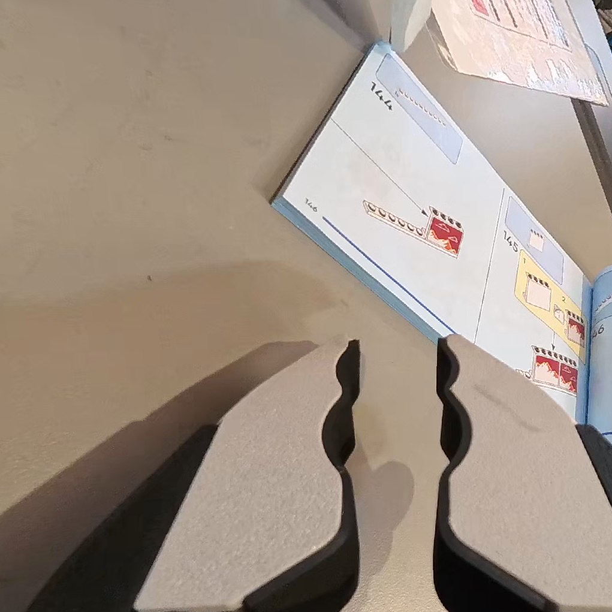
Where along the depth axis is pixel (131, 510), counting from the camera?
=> 8.0 cm.
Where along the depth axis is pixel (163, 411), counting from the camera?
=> 12.7 cm.
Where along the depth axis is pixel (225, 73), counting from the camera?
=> 18.3 cm.
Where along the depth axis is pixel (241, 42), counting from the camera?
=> 19.3 cm.
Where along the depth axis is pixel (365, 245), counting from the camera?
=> 18.3 cm.
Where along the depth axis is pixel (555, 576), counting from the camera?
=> 5.6 cm.
